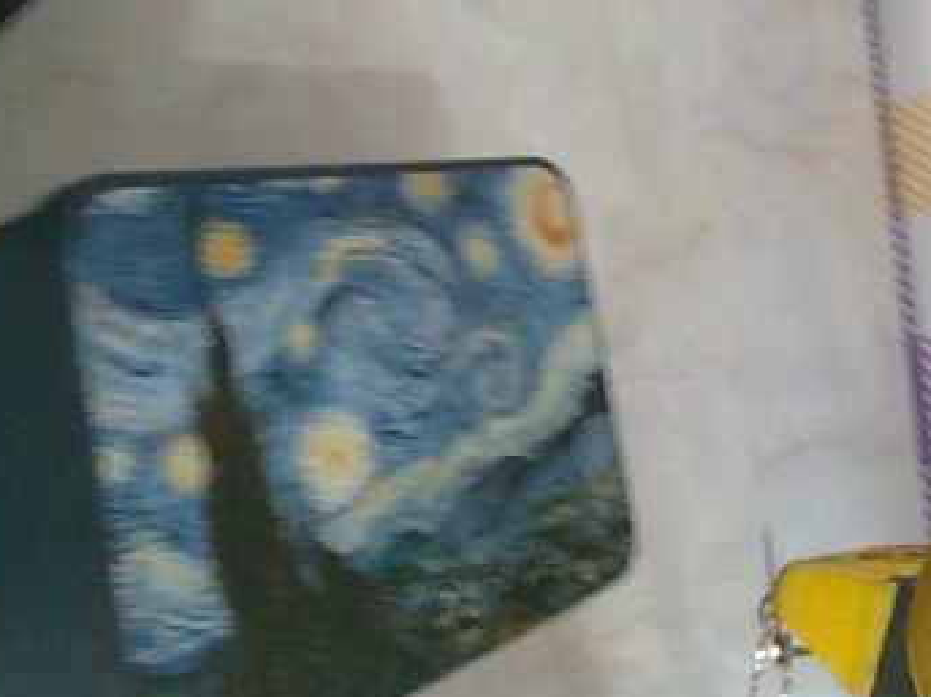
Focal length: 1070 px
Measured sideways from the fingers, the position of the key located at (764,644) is 10.1 centimeters right.
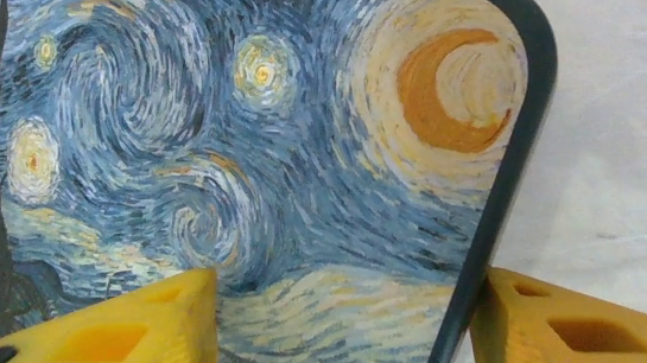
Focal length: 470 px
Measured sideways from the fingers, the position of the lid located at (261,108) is 1.7 centimeters left.
